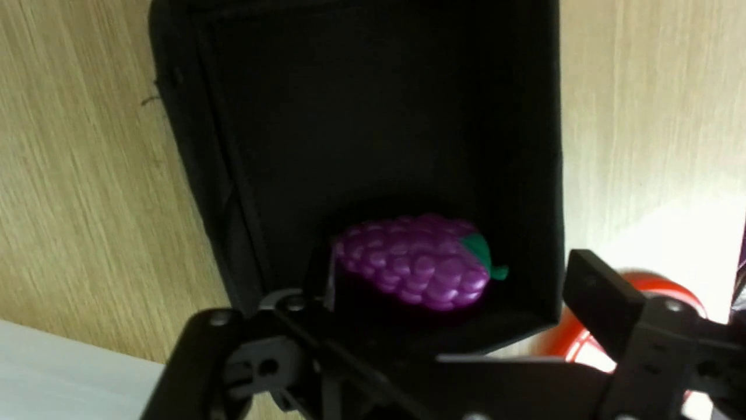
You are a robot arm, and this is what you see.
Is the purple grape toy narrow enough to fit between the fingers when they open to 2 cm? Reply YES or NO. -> NO.
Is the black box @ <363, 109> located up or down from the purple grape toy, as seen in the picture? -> up
